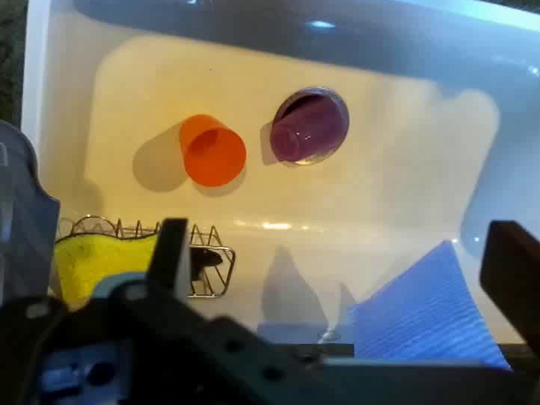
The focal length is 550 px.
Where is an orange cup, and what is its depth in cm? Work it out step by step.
Location: (212, 145)
Edges: (208, 115), (218, 185)
Apparent size = sqrt((218 - 208)**2 + (185 - 115)**2) = 71 px
True size ~ 8.7 cm
Depth = focal length * true size / apparent size = 550 * 8.7 / 71 = 67.4 cm
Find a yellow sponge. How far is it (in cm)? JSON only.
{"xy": [93, 255], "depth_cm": 57.1}
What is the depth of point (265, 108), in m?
0.66
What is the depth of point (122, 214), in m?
0.69
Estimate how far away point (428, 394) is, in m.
0.09
